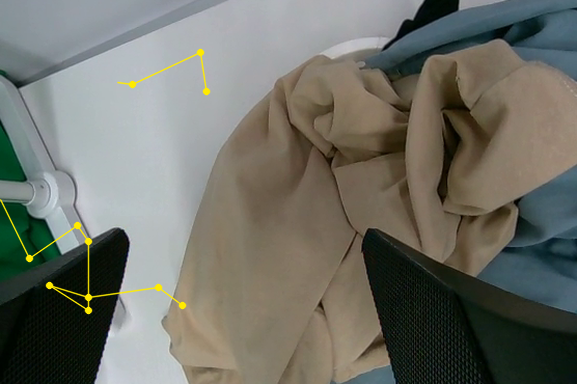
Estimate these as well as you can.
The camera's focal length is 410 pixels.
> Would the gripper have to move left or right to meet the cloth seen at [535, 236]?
right
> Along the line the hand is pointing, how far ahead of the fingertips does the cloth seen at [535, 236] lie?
4.2 cm
